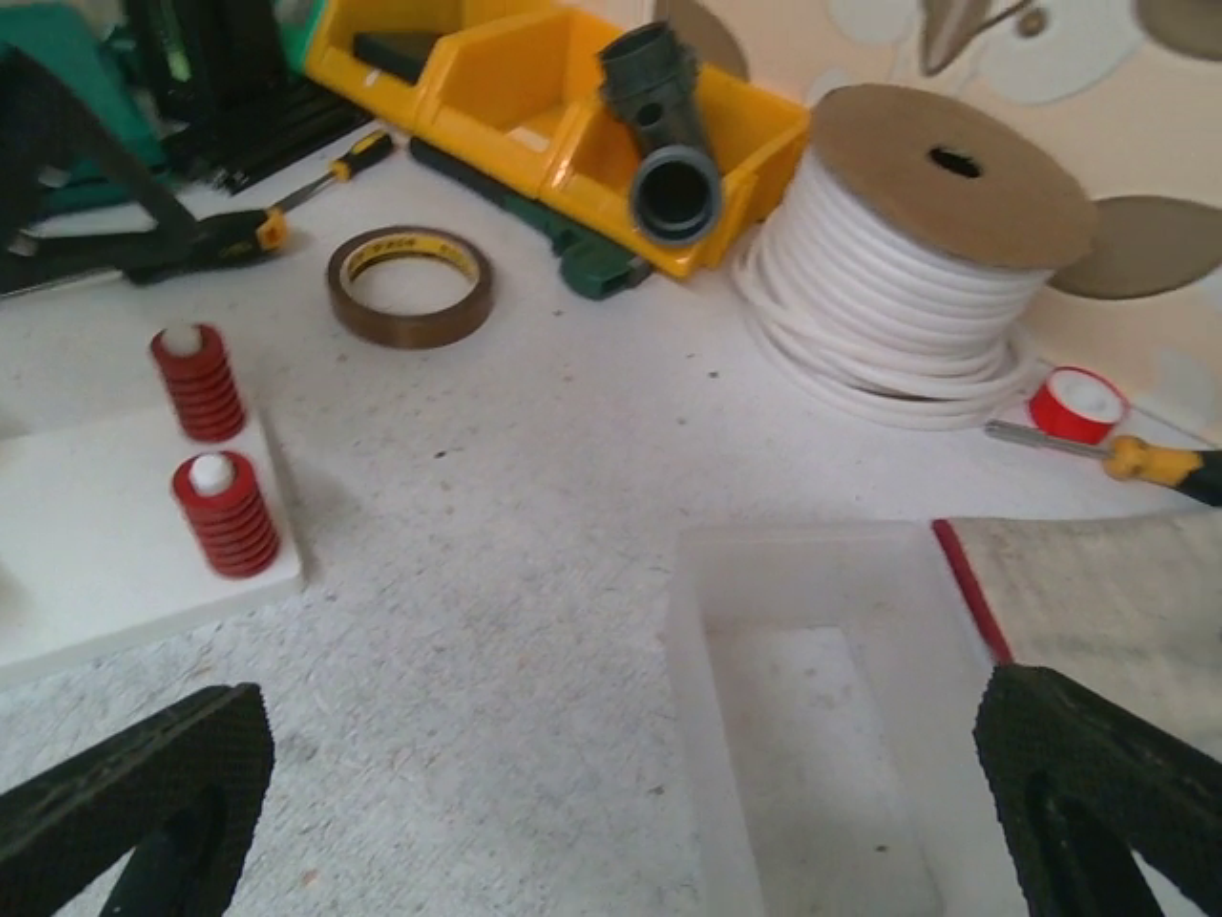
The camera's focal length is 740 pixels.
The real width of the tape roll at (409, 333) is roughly 9.4 centimeters.
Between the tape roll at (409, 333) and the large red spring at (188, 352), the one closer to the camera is the large red spring.
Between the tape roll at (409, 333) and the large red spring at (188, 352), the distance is 12.4 centimeters.
